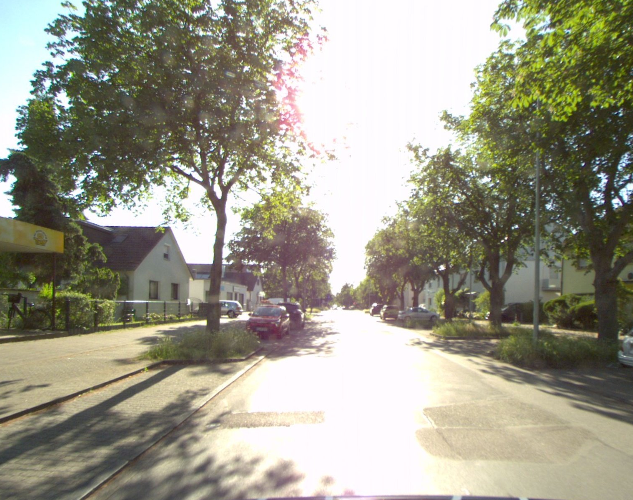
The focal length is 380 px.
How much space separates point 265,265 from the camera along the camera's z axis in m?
32.1

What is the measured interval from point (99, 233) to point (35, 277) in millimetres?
8961

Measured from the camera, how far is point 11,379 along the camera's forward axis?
22.9 ft

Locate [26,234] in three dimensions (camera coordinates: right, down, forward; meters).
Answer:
(-8.65, -0.37, 11.92)

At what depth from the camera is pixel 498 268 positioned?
18895 millimetres

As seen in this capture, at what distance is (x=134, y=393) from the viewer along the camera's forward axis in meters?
6.63

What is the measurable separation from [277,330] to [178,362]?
7.12m

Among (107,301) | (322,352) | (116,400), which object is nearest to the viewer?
(116,400)

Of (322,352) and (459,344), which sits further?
(459,344)

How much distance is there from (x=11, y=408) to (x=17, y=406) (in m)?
0.15

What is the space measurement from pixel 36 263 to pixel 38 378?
10.1 m

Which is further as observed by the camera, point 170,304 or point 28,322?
point 170,304

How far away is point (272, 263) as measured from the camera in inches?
1281

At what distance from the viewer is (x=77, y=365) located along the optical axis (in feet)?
28.0

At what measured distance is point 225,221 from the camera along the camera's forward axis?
11.8 metres

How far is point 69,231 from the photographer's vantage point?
15171 mm

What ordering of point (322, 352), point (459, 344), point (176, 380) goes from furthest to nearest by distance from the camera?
point (459, 344)
point (322, 352)
point (176, 380)

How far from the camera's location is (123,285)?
72.8 feet

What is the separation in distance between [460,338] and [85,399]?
15.3 m

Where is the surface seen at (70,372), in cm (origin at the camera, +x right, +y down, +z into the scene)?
(-510, 257, 779)

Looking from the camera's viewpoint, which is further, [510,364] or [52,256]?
[52,256]

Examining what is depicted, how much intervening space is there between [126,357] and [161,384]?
10.2 ft

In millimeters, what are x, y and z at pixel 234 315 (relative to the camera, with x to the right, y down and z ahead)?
(-6367, 5269, 29812)
